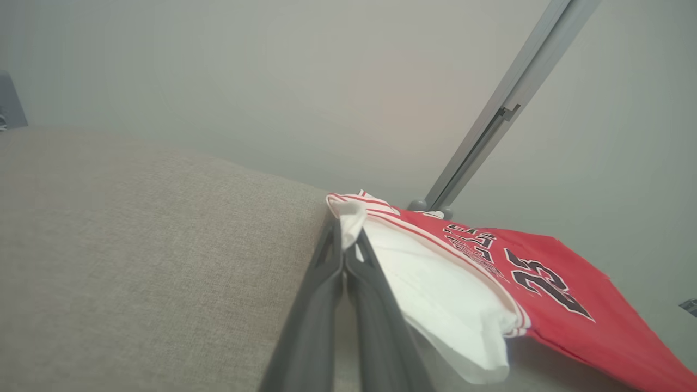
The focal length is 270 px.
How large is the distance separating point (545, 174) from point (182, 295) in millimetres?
709

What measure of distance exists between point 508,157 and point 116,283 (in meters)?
0.666

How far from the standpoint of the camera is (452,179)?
0.627 meters

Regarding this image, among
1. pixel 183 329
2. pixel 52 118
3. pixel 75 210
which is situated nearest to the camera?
pixel 183 329

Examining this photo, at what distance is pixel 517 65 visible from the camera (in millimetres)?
478

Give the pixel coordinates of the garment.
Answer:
(490, 272)

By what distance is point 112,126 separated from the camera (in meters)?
0.573

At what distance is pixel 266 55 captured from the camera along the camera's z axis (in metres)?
0.486

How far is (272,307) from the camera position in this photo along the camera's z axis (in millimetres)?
184

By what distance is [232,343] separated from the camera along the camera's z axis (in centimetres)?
15.8

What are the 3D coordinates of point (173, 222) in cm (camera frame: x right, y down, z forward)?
(-14.1, 2.7, 21.6)

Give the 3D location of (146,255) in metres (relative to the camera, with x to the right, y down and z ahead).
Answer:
(-0.141, 0.046, 0.186)

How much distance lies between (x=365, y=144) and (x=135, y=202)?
16.93 inches

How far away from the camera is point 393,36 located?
460 mm

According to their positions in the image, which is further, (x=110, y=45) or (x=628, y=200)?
(x=628, y=200)

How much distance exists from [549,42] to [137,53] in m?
0.754

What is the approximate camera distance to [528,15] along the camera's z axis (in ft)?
1.414

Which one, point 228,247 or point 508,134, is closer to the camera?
point 228,247
